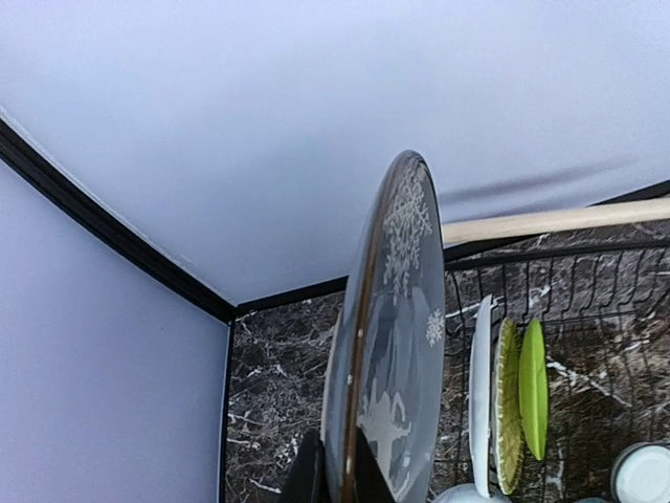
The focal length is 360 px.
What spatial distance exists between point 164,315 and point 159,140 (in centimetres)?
31.0

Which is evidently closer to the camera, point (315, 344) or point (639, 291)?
point (639, 291)

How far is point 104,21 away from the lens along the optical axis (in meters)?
0.251

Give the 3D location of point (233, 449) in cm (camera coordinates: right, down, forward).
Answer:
(-14.8, 31.3, 50.3)

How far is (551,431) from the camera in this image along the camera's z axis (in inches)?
13.05

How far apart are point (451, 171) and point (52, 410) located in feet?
1.903

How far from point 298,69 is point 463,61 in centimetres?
16.4

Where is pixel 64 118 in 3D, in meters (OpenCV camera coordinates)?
(-0.318, -0.162, 0.334)

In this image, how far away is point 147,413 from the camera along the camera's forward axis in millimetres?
456

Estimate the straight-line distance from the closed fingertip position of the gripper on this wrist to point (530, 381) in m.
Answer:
0.246

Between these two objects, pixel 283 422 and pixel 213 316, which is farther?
pixel 213 316

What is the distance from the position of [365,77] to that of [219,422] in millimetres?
595

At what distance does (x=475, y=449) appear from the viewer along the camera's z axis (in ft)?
0.727

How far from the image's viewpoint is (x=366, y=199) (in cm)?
46.3

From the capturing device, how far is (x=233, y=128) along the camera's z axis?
0.371 metres

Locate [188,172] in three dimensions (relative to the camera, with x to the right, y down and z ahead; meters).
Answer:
(-0.171, -0.100, 0.418)

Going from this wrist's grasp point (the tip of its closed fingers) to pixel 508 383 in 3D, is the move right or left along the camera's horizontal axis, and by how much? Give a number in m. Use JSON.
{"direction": "right", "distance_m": 0.153}

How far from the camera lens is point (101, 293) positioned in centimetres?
45.1

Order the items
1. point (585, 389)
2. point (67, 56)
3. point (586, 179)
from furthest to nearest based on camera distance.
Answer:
point (586, 179) → point (585, 389) → point (67, 56)

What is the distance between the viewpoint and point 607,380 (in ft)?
1.067

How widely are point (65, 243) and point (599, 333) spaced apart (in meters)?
0.728

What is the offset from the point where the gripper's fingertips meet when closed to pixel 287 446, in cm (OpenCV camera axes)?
(-6.0, 22.9, 37.8)

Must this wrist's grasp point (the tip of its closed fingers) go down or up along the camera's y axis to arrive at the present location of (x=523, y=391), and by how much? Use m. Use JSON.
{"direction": "down", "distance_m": 0.067}

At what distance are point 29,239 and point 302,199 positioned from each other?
1.232 ft

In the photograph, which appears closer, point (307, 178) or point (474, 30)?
point (474, 30)

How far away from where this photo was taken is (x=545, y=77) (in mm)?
307

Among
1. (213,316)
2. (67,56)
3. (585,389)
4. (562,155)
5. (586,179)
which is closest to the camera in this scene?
(67,56)
